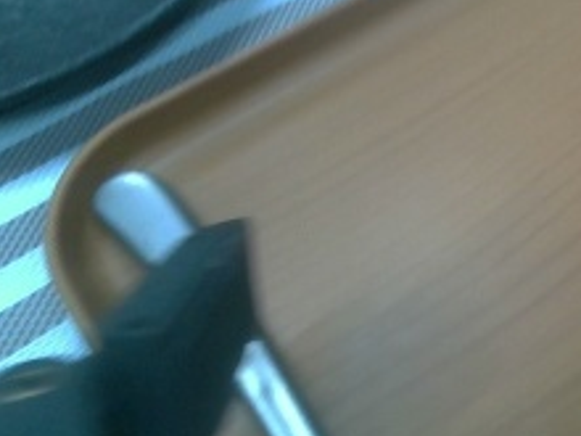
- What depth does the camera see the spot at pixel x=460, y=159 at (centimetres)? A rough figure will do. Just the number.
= 15
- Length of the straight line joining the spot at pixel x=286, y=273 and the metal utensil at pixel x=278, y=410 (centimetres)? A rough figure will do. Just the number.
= 3
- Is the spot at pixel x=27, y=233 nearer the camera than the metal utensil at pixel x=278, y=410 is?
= no
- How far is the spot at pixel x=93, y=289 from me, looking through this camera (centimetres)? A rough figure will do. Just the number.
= 14
